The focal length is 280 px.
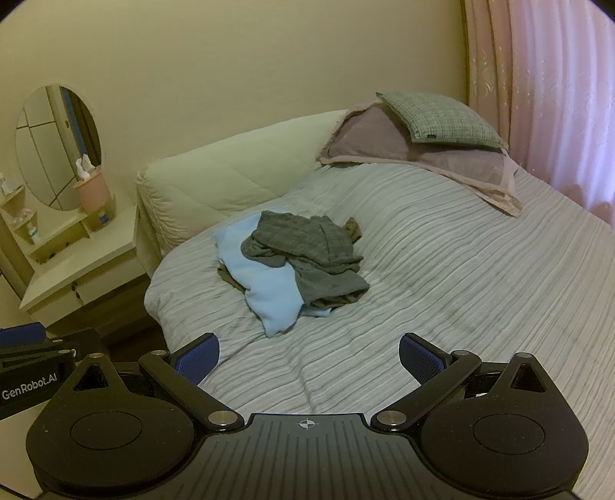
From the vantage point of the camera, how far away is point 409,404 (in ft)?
0.207

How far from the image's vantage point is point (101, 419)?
0.047 metres

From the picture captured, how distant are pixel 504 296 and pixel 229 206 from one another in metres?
0.936

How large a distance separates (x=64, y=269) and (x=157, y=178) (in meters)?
0.501

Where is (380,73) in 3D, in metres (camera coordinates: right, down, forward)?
(0.383, -0.985, 1.188)

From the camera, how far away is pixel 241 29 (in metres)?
0.837

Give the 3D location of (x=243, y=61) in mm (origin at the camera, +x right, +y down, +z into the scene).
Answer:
(-242, -821, 918)

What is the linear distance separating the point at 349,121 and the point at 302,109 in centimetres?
22.5

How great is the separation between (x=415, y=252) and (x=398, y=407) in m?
0.615

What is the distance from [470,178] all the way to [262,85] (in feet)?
2.854

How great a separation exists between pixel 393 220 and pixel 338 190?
294 millimetres

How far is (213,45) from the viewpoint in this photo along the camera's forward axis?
0.830 metres

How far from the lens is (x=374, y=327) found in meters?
0.556

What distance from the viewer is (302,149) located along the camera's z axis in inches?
42.14

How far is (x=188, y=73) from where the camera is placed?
33.54 inches

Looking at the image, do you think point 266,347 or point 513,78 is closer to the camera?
point 266,347

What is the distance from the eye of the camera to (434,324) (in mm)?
543

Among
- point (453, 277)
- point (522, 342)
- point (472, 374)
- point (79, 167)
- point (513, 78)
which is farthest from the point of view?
point (513, 78)

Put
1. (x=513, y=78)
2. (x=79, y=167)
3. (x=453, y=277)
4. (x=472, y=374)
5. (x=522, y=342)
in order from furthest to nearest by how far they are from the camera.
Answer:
(x=513, y=78), (x=79, y=167), (x=453, y=277), (x=522, y=342), (x=472, y=374)

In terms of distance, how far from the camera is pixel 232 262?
73.3cm

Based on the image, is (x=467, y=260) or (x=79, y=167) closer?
(x=467, y=260)

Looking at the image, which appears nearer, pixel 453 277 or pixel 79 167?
pixel 453 277

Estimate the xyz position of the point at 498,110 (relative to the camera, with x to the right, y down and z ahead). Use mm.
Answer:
(1232, -1001, 1323)
